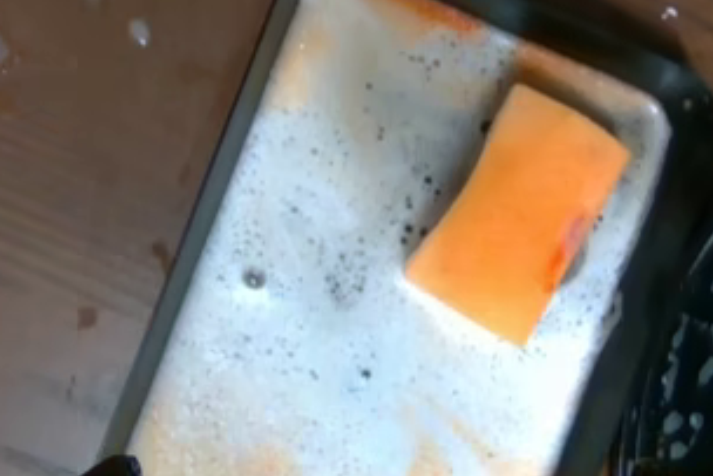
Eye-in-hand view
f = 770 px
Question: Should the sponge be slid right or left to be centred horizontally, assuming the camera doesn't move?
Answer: left

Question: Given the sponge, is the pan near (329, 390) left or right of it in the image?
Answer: left

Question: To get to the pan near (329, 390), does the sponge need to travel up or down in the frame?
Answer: down

